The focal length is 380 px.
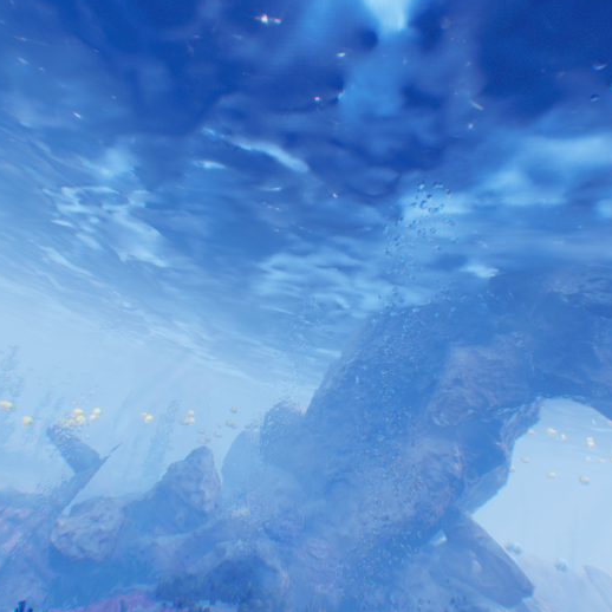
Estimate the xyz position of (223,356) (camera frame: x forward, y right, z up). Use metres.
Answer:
(37.26, -8.15, -5.09)

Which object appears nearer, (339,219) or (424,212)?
(424,212)

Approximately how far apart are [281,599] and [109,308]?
26.0m

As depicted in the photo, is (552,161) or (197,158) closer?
(552,161)

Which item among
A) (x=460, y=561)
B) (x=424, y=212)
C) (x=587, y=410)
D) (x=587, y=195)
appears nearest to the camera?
(x=587, y=195)

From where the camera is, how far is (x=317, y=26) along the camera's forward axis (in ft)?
21.7

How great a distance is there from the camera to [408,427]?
14836 millimetres

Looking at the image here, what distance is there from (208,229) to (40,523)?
38.5 feet

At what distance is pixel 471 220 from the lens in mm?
10045

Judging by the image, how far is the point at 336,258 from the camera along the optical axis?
13643mm

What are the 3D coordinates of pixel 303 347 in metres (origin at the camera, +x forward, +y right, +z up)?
(26.68, -0.21, -3.05)

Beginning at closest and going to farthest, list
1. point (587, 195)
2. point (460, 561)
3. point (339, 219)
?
point (587, 195) < point (339, 219) < point (460, 561)

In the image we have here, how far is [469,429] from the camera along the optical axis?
46.9 ft

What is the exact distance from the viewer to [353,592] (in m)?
12.2

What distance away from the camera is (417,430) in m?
14.3

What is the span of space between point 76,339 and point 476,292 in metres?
55.4

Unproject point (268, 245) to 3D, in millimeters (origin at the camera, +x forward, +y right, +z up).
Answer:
(13967, -1359, 2169)

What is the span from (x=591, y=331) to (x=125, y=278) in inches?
848

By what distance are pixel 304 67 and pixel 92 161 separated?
308 inches

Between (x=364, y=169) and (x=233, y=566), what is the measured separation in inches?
488

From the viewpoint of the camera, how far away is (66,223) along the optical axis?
16.6m

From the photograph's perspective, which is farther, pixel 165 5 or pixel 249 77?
pixel 249 77

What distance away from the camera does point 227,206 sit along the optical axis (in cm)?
1227
